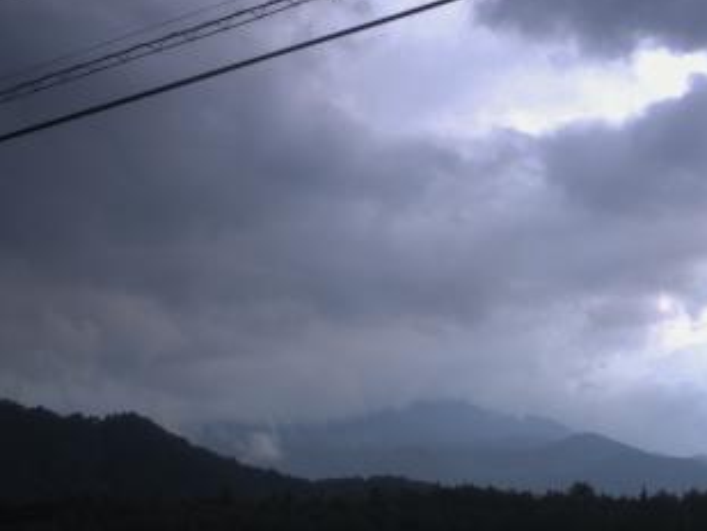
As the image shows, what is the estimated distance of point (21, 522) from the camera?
3085 inches

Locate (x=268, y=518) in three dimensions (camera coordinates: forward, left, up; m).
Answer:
(76.63, 4.29, -12.80)

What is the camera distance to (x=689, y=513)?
6666cm

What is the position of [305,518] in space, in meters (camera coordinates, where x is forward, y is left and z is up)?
(76.24, 2.42, -12.74)

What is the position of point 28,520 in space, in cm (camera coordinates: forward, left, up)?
(7898, 1695, -1330)

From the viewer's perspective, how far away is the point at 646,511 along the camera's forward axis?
68358 mm

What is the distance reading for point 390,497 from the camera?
79.3m

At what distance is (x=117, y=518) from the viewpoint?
79.1 metres

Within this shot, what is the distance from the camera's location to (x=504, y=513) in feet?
240

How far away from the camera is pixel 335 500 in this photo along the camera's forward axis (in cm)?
7916

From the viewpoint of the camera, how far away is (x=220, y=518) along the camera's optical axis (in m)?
76.8

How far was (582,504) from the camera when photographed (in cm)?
7232

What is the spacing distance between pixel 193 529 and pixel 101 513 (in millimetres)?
6609
